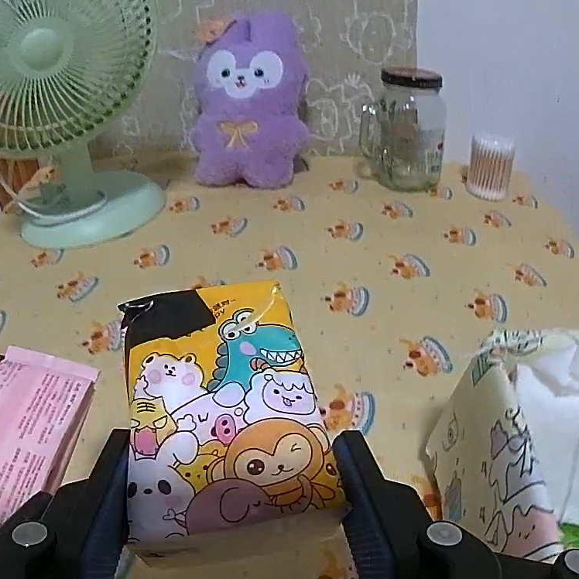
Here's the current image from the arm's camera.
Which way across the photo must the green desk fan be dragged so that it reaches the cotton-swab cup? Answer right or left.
right

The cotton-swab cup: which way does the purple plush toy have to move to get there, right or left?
right

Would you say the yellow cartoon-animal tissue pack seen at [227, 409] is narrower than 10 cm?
yes

